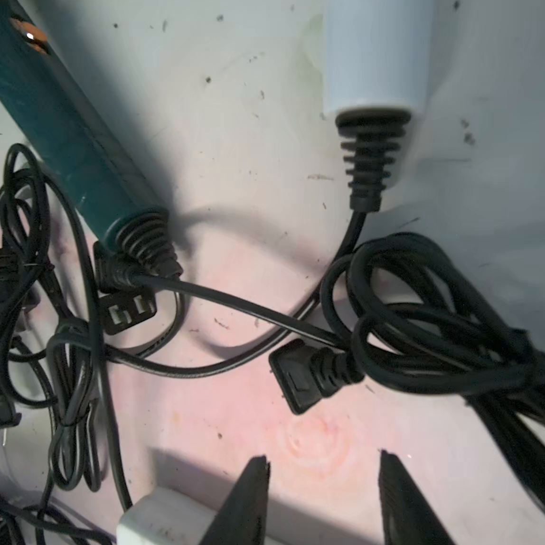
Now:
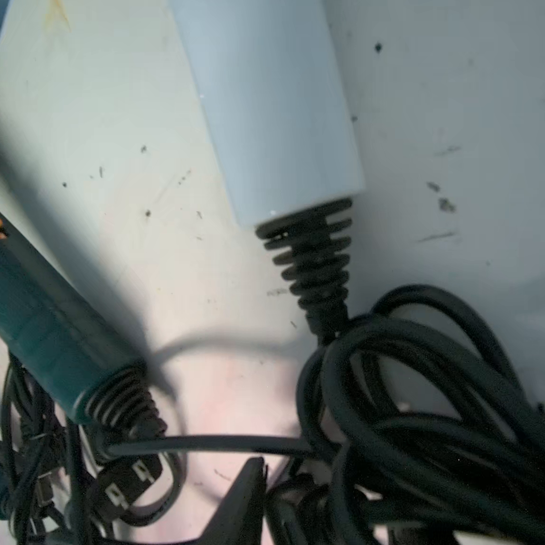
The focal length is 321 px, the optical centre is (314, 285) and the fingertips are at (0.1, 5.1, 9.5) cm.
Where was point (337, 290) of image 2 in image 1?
[378, 182]
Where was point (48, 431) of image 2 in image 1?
[41, 262]
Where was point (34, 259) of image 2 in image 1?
[73, 86]
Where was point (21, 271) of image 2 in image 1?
[64, 94]
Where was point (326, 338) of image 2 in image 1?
[360, 212]
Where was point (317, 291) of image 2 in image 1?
[367, 176]
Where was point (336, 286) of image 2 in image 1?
[379, 179]
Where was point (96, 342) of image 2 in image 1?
[131, 181]
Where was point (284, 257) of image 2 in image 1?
[349, 145]
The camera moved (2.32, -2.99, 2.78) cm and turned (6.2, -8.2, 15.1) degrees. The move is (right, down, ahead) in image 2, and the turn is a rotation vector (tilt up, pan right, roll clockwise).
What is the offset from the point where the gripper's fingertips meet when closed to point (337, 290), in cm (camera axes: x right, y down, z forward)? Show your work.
Same point in image 1: (378, 182)
Lens distortion: small, but non-square pixels can throw off triangulation
Estimated depth ≈ 8.1 cm
Right of the camera = (x − centre x) × depth ÷ focal length = (337 − 314) × 8.1 ÷ 321 = 0.6 cm
Down from the camera = (y − centre y) × depth ÷ focal length = (290 − 285) × 8.1 ÷ 321 = 0.1 cm
Offset = (right, down, depth) − fingertips = (0.6, 0.1, 8.1) − (0.1, 5.1, 9.5) = (0.5, -5.0, -1.4) cm
Would closing now pinch that exact spot? no
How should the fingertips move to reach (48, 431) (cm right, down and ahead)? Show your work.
Same point in image 1: (41, 262)
Lens distortion: small, but non-square pixels can throw off triangulation
Estimated depth ≈ 19.3 cm
Right of the camera ≈ -16.1 cm
Down from the camera ≈ 8.2 cm
Offset = (right, down, depth) − fingertips = (-16.1, 8.2, 19.3) − (0.1, 5.1, 9.5) = (-16.2, 3.1, 9.8) cm
Would closing now pinch that exact spot? no
